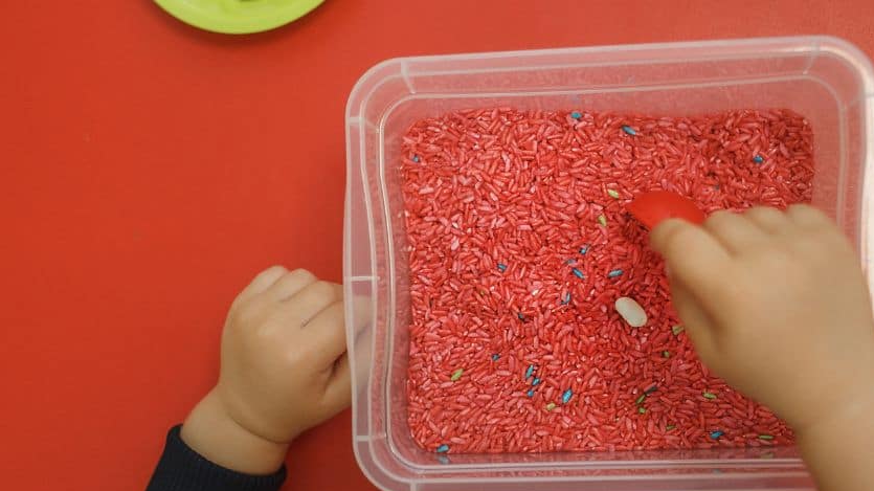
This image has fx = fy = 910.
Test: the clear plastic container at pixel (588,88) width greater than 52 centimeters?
no
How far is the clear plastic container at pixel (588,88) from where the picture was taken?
~36.8 centimeters
